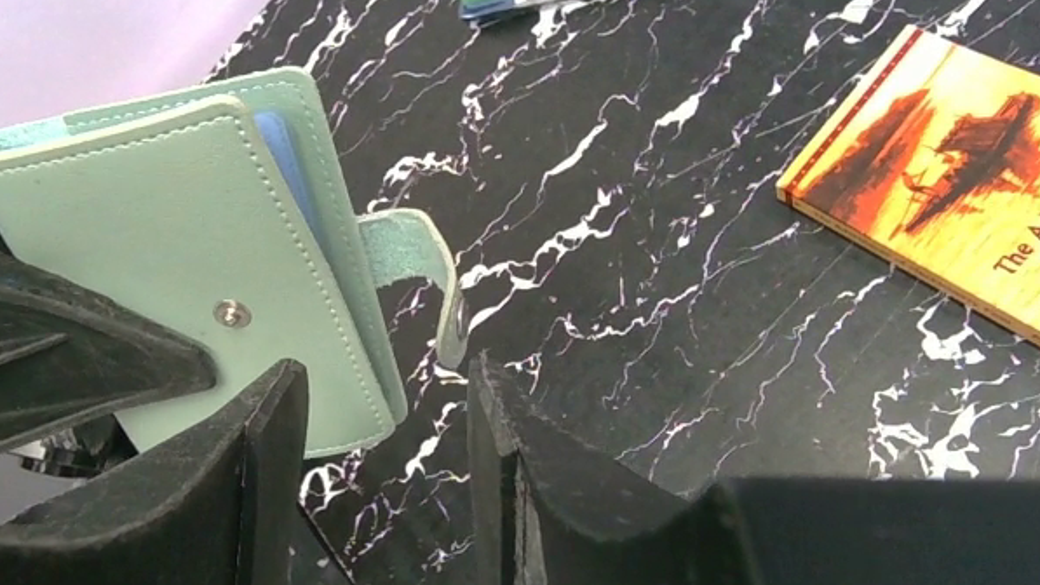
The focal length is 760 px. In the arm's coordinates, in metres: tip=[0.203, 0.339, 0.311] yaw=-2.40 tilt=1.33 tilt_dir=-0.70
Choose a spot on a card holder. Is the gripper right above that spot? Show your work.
Card holder: pixel (136, 190)
Spot straight below the gripper: (676, 522)
Offset right in the image ≈ -0.041 m
Offset up in the image ≈ 0.037 m
Image right, in the arm's axes = (cos(yaw), sin(yaw)) = (cos(-2.40), sin(-2.40)) = (-0.737, -0.675)
Image up, in the arm's axes = (-sin(yaw), cos(yaw)) = (0.675, -0.737)
Move = offset right * image right + offset up * image up = -0.041 * (-0.737, -0.675) + 0.037 * (0.675, -0.737) = (0.055, 0.000) m
New position = tip + move = (0.203, 0.339) + (0.055, 0.000) = (0.258, 0.339) m
Length of the move = sqrt(0.055^2 + 0.000^2) = 0.055 m
Lined up (within 0.02 m)? 0.055 >= 0.02, so no
